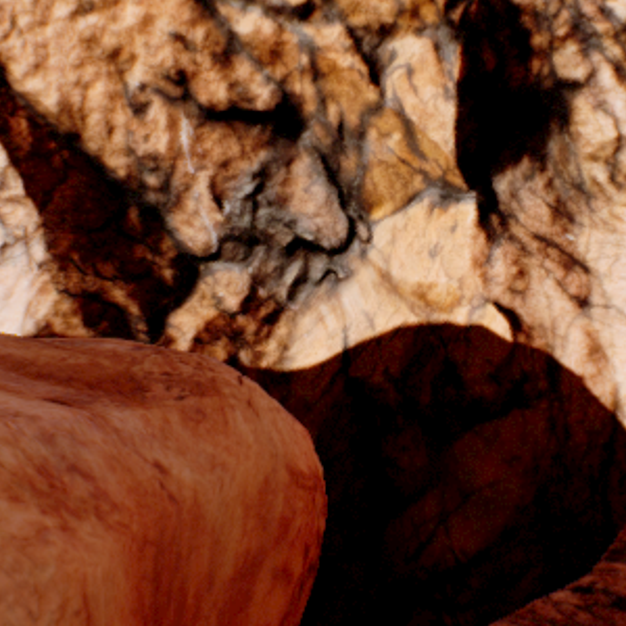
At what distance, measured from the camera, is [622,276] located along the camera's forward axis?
41.9ft

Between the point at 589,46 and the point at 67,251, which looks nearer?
the point at 589,46

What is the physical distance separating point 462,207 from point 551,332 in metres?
3.39

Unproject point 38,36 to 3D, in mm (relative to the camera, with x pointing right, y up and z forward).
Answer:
(-6426, 6618, 16057)

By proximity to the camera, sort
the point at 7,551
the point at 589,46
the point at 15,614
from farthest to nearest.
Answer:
the point at 589,46 → the point at 7,551 → the point at 15,614

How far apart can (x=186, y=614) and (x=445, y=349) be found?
365 inches

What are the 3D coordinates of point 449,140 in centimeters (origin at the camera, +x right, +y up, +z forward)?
(294, 369, 1369)

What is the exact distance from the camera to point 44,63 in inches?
639

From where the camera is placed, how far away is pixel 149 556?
12.8 ft

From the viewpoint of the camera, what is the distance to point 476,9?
42.6ft

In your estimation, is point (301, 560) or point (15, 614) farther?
point (301, 560)

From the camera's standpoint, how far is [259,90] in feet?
49.6

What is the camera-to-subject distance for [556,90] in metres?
14.0

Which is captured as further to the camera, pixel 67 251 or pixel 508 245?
pixel 67 251

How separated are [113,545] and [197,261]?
46.3ft

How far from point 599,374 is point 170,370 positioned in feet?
26.6

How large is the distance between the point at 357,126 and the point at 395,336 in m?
4.72

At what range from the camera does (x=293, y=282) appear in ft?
56.0

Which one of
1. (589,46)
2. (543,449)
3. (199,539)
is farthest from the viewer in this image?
(589,46)

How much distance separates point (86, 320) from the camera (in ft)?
48.7

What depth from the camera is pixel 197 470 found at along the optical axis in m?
5.42

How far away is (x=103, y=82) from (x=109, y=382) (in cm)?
1244

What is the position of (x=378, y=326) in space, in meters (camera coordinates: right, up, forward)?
(1.50, -0.24, 14.63)
